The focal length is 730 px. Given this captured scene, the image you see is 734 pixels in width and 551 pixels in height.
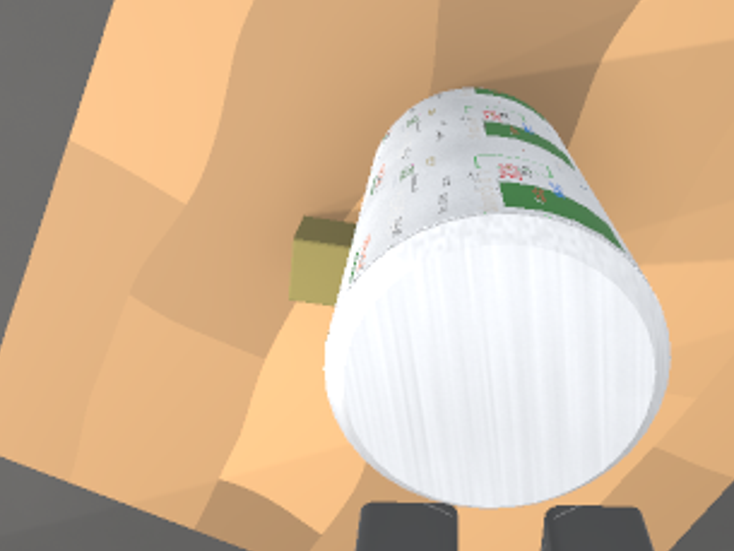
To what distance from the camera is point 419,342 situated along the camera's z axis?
0.431 ft

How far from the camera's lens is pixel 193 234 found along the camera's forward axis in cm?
26.1

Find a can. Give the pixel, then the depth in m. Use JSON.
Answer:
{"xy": [489, 313], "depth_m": 0.128}

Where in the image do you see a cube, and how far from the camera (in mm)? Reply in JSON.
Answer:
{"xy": [318, 261], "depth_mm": 237}

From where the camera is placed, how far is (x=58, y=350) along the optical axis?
11.24 inches

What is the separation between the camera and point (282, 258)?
0.26 meters

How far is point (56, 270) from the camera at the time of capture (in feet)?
0.89

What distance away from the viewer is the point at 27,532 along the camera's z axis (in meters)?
0.33
